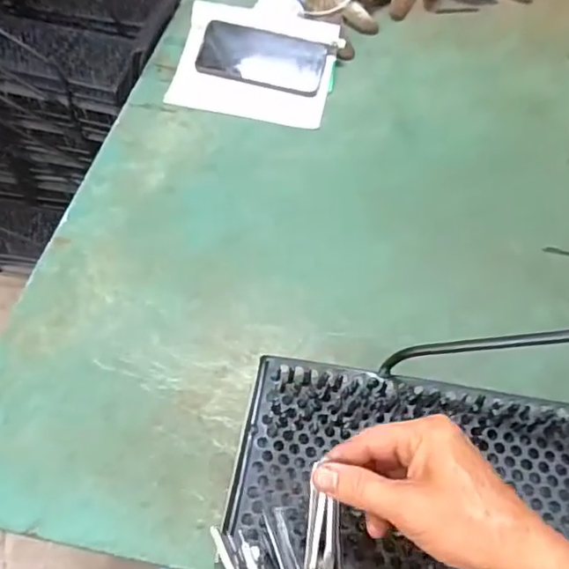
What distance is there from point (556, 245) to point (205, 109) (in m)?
0.438

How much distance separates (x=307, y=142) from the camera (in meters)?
0.662

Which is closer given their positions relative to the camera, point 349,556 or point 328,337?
point 349,556

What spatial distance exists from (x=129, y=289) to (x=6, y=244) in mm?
821

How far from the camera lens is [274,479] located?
1.249 ft

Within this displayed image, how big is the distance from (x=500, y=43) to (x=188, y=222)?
549 mm

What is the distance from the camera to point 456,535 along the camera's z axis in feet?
0.922

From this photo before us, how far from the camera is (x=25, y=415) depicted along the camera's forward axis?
1.541ft

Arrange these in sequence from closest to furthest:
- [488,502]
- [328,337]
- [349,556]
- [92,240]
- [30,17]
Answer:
[488,502], [349,556], [328,337], [92,240], [30,17]

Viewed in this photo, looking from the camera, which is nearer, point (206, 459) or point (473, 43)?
point (206, 459)

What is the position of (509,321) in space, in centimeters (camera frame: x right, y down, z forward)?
(22.3, 3.6, 54.8)

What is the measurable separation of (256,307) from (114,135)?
11.65 inches

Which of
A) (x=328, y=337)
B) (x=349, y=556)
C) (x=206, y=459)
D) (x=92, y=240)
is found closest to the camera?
(x=349, y=556)

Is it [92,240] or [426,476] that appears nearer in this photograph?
[426,476]

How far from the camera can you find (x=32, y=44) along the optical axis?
102.1 cm

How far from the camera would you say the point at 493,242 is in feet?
1.894

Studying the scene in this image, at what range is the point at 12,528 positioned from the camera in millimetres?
418

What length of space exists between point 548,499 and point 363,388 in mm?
147

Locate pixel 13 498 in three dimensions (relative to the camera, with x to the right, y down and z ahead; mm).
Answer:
(-211, 167, 432)

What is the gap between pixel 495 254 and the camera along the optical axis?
0.574m

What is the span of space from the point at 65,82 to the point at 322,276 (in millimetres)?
726

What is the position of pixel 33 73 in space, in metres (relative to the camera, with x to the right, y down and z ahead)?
(-0.470, -0.396, 1.038)

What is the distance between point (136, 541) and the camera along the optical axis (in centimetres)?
42.0
